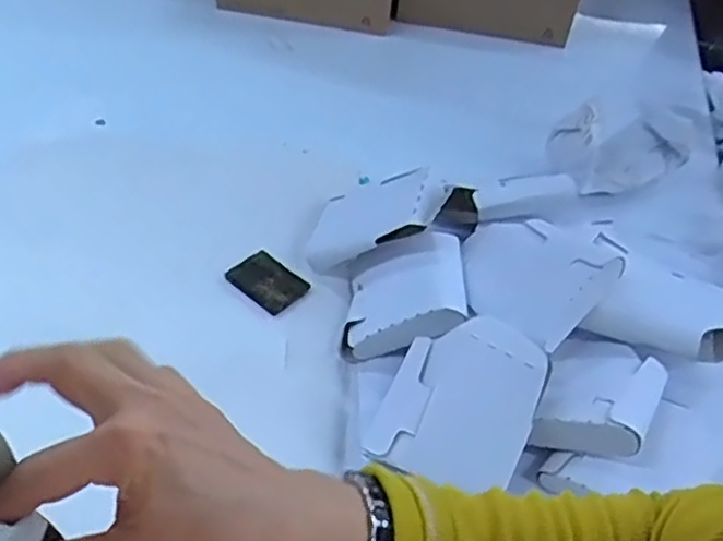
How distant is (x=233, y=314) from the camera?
27.85 inches

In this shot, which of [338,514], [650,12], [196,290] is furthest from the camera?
[650,12]

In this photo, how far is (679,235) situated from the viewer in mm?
860

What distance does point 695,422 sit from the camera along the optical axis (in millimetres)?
637

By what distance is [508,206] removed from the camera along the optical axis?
76.9 centimetres

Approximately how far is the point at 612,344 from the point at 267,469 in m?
0.45

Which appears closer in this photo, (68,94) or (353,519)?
(353,519)

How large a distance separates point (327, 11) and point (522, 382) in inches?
26.95

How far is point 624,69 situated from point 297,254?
62.9cm

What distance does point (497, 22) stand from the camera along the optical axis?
43.53 inches

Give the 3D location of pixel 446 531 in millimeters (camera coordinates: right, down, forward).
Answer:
(35, 108, 313)

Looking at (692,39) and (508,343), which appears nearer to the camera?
(508,343)

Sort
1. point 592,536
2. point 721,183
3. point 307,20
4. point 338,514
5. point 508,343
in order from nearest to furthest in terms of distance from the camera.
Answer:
point 338,514 → point 592,536 → point 508,343 → point 721,183 → point 307,20

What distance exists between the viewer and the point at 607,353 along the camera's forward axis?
0.67 m

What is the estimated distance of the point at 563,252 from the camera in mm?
665

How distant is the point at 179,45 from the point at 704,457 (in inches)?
32.29

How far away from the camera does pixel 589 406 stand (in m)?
0.60

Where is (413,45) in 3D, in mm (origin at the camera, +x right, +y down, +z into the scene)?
(71, -310, 1038)

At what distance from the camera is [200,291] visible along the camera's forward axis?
2.348ft

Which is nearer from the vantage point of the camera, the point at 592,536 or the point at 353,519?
the point at 353,519

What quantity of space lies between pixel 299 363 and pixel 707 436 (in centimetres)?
35.2

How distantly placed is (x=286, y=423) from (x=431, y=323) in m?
0.15

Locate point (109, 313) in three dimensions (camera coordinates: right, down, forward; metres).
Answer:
(-0.225, 0.039, 0.675)
